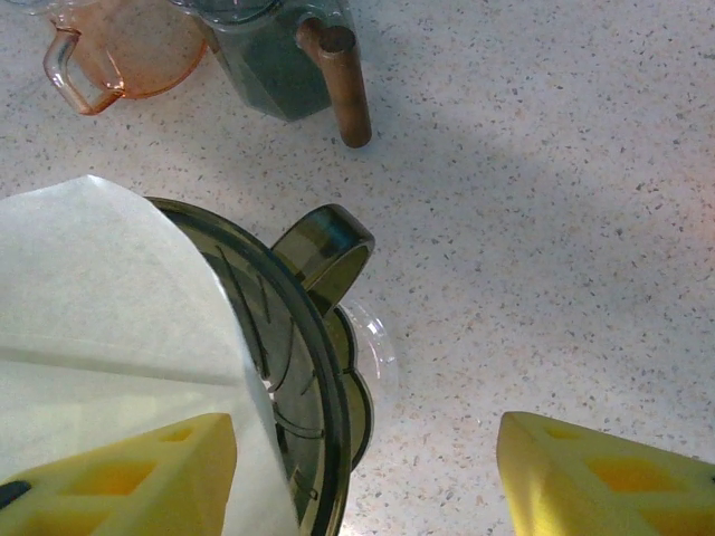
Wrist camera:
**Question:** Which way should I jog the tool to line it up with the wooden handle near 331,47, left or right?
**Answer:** Left.

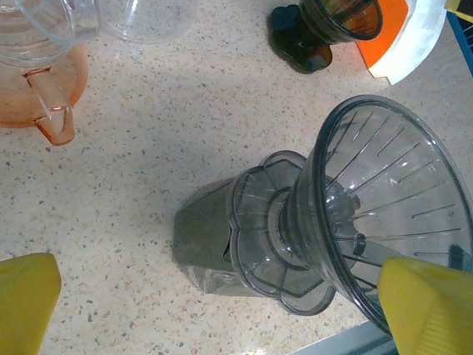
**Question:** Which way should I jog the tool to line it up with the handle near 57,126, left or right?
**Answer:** Left.

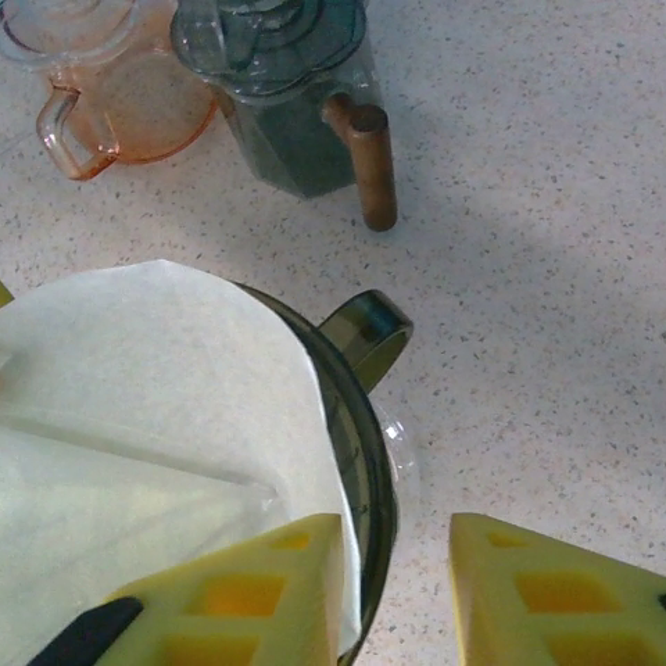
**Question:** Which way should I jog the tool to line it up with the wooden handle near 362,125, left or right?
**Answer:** Left.

